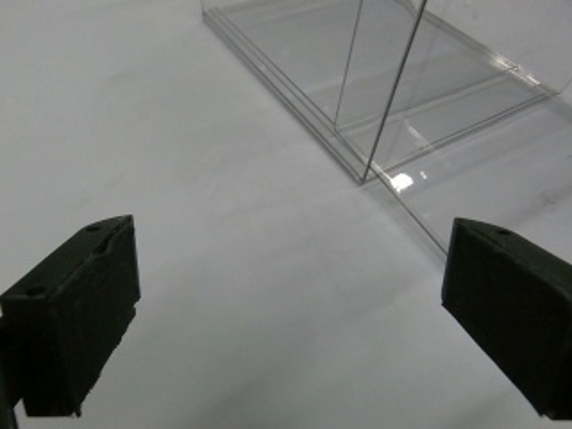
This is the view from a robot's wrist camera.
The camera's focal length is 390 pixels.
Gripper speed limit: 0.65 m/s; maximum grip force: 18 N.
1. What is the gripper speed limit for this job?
0.65 m/s
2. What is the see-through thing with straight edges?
It looks like a clear plastic box or case.
3. From the camera, how far is point column 199, row 260? No need to be exact.
About 164 mm
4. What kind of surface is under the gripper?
A plain white or light grey surface
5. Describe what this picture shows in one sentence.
Two dark gripper fingers reach in from the left and right over a plain pale surface, with a clear plastic box-like object at the upper right.
6. Could you estimate how far point column 431, row 311 is from the camera? No need to be exact.
About 159 mm
7. What's the distance from my viewpoint to the box at pixel column 412, row 99? No need to be exact.
About 242 mm
